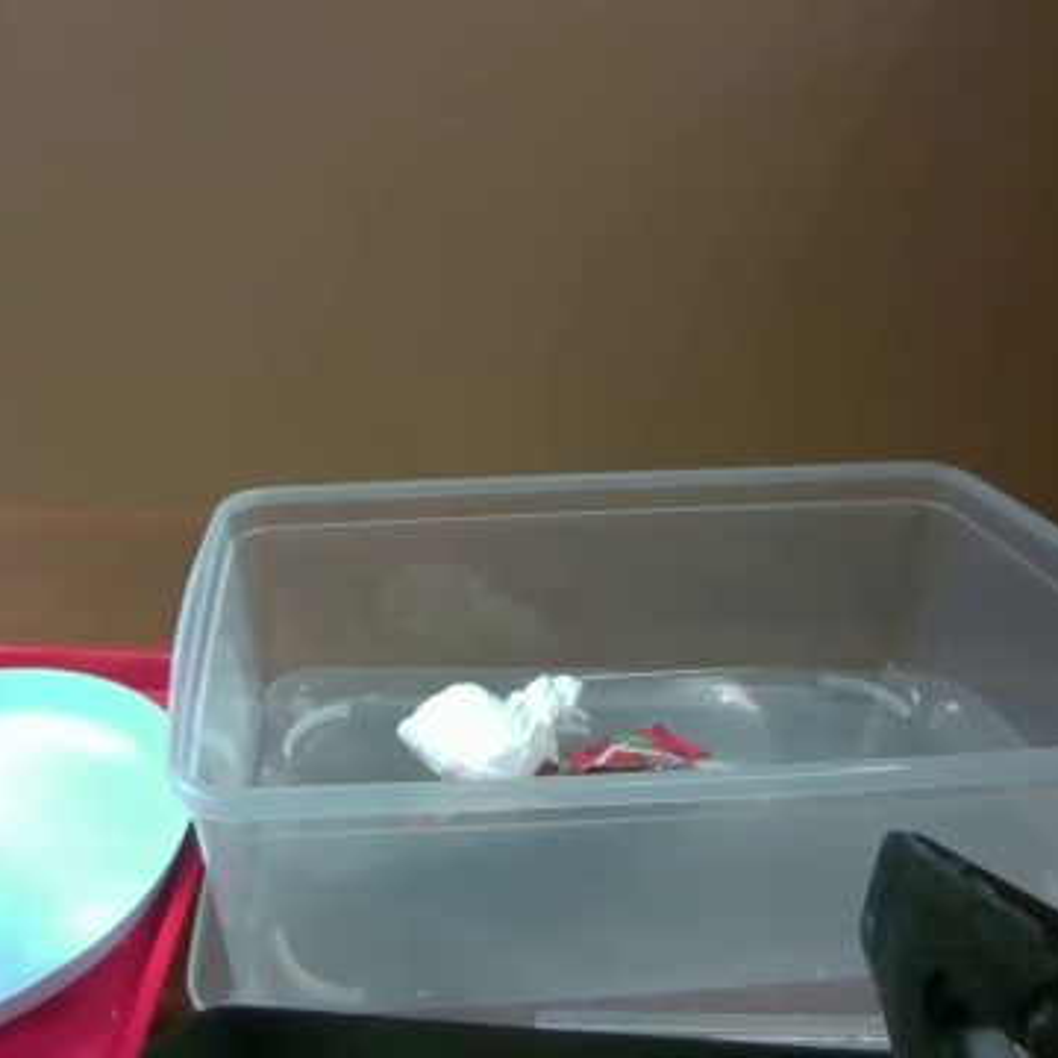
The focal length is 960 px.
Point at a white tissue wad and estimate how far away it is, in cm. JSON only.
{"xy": [480, 736], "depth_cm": 36.2}
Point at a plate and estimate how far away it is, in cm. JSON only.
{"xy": [10, 759], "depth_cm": 38.6}
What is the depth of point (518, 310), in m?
0.567
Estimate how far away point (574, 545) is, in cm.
40.0
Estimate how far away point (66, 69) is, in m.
0.523
